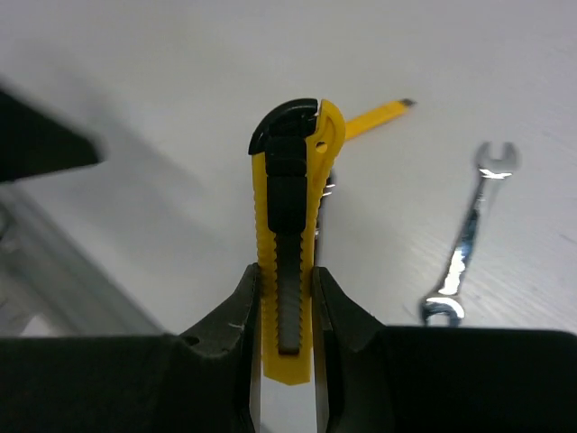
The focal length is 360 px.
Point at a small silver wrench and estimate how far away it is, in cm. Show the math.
Position in the image: (442, 301)
Endpoints: (440, 314), (496, 159)
Span in pixels = √((496 - 440)² + (314 - 159)²) = 165 px
Actual span ≈ 13.2 cm
Depth = focal length × actual span / span in pixels = 360 × 13.2 / 165 = 28.8 cm
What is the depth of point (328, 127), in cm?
13.4
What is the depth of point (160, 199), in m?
0.36
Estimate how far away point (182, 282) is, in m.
0.34
